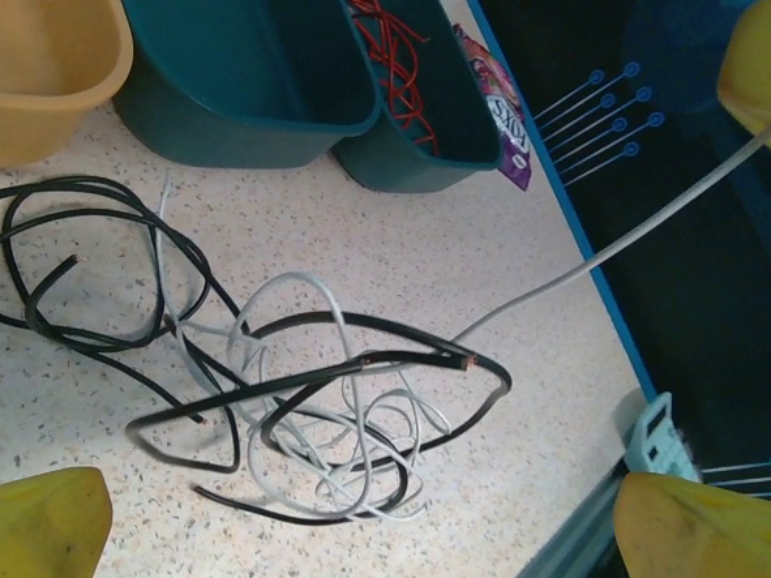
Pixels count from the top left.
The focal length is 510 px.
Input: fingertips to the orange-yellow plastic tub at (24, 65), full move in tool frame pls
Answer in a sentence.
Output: The displacement from the fingertips to the orange-yellow plastic tub at (24, 65) in the end-effector frame is 17.0 centimeters to the left, 6.8 centimeters up and 20.9 centimeters forward.
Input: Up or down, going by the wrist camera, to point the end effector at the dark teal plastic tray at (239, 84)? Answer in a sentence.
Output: In the gripper's camera frame, the direction toward the dark teal plastic tray at (239, 84) is up.
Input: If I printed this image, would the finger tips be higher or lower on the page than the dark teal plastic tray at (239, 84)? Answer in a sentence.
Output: In the image, the finger tips appear lower than the dark teal plastic tray at (239, 84).
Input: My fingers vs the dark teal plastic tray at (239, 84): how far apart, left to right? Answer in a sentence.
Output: Laterally, the dark teal plastic tray at (239, 84) lies away from the gripper tips by 8.5 centimeters to the left.
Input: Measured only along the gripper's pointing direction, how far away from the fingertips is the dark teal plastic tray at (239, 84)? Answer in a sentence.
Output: The forward distance from the fingertips along the gripper's pointing direction to the dark teal plastic tray at (239, 84) is 30.9 centimeters.
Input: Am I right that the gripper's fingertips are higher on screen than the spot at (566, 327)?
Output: No.
